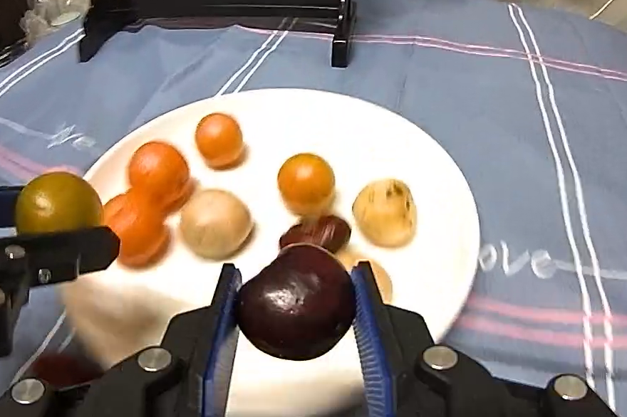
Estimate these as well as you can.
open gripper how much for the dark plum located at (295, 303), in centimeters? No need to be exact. Approx. 3 cm
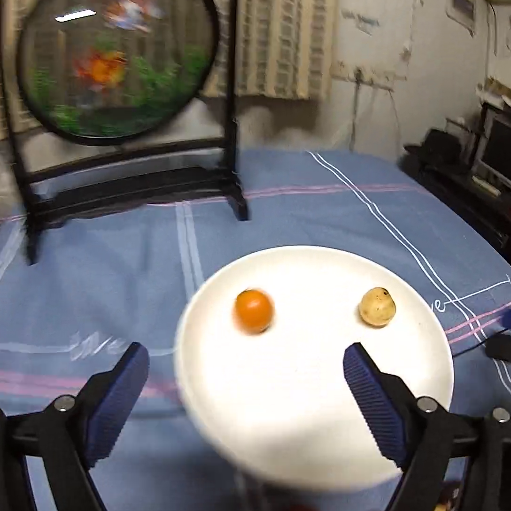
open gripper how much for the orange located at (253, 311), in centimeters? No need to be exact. Approx. 4 cm
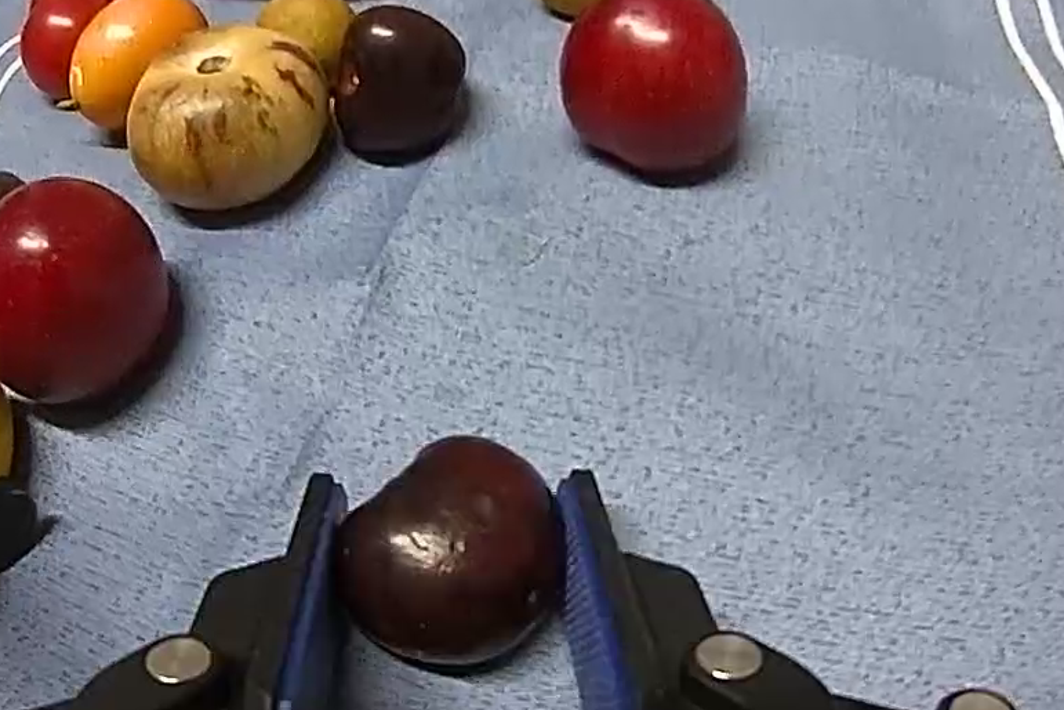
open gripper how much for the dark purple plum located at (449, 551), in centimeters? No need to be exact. Approx. 3 cm
